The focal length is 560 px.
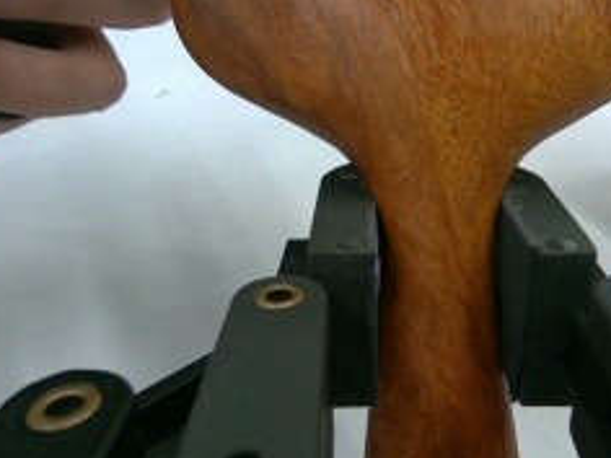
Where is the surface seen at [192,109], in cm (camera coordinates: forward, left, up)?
(32.7, 6.1, 6.7)

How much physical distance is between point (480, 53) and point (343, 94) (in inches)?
0.90

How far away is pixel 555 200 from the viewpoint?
87mm

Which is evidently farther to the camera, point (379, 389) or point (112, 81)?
point (112, 81)

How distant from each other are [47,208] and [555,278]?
0.244 metres

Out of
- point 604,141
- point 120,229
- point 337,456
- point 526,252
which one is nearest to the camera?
point 526,252

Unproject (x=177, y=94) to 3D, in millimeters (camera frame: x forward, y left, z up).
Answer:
(343, 73, 79)

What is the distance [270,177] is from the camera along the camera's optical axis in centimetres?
27.2

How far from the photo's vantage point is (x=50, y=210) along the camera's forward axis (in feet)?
0.873

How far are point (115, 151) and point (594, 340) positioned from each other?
27.1 cm

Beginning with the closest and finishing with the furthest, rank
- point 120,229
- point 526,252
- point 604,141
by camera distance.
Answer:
point 526,252
point 120,229
point 604,141

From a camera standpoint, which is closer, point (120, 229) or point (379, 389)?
point (379, 389)

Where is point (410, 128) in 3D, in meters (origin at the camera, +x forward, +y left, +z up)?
(0.089, -0.017, 0.016)

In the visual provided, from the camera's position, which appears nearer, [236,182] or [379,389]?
[379,389]

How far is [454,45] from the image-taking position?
8.6cm

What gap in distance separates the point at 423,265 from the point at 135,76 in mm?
320

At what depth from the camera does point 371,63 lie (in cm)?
8.9

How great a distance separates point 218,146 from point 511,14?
8.87 inches

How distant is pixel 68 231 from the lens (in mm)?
254

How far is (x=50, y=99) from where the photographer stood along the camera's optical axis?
0.500ft

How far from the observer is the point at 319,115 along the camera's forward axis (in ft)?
0.311

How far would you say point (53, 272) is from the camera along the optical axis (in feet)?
0.769

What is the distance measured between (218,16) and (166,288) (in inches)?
5.69
